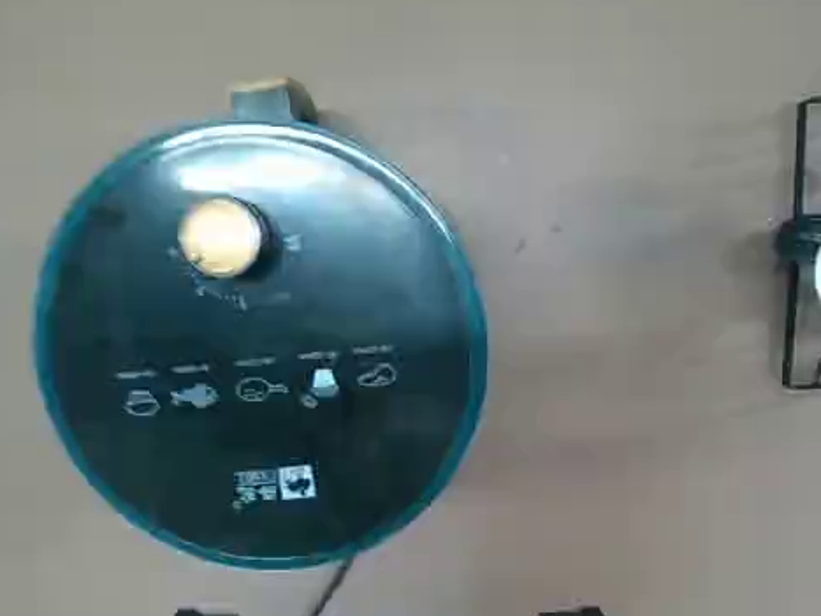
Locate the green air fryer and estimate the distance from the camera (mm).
(259, 338), 307mm

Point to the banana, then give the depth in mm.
No banana in this image.

